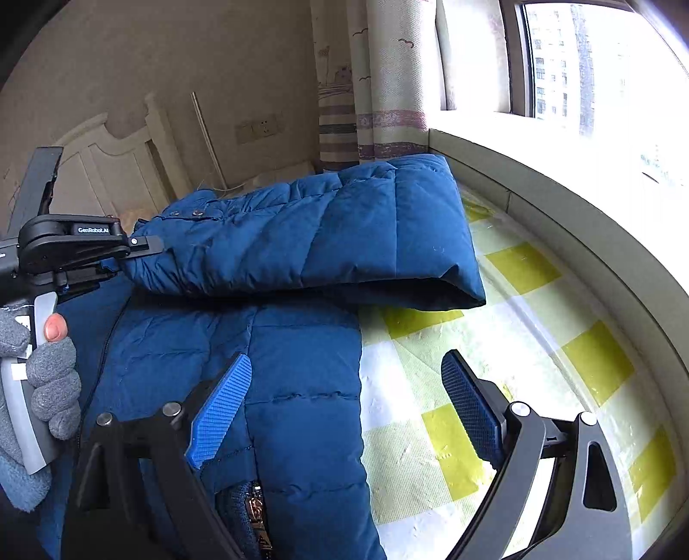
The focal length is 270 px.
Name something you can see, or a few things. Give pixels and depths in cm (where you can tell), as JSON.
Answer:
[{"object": "grey glove", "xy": [52, 379]}, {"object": "pale window ledge", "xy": [560, 224]}, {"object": "headboard", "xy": [116, 172]}, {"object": "yellow-and-white checked sheet", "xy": [495, 345], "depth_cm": 15.8}]

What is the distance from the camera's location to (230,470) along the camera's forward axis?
4.02 inches

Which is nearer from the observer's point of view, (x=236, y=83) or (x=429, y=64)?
(x=429, y=64)

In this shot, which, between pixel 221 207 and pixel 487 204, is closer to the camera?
pixel 487 204

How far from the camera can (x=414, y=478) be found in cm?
11.0

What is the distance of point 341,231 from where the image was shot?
158 millimetres

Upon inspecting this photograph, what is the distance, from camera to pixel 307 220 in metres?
0.174

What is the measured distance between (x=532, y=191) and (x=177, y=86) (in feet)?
4.027

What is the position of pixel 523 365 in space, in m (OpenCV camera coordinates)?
(0.117, 0.052, 0.142)

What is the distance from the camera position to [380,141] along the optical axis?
410 millimetres

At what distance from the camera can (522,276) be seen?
0.649 feet

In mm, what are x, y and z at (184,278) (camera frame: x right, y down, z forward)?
(-125, -6, 179)

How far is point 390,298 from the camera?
16.5 cm

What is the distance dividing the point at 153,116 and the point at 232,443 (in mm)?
1193

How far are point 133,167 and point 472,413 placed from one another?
135.3 centimetres

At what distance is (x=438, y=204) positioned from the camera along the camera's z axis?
0.513 ft

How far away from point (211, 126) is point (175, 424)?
3.827ft

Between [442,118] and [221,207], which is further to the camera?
[442,118]
